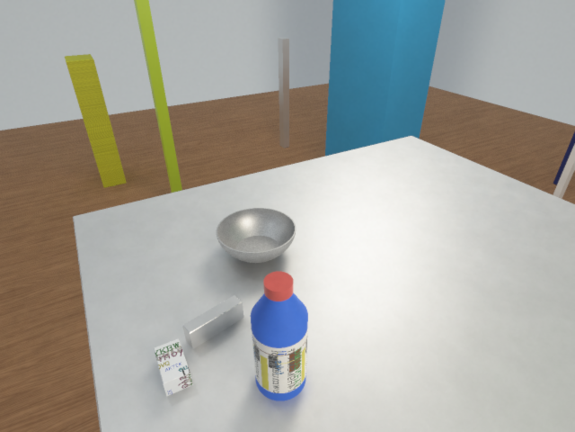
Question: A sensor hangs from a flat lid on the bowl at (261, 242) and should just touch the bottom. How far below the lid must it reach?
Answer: 1.7 inches

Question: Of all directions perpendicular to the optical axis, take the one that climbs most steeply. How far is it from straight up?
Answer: 32°

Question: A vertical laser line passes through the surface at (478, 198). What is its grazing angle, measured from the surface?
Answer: 90°

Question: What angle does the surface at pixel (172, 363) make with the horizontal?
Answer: 0°

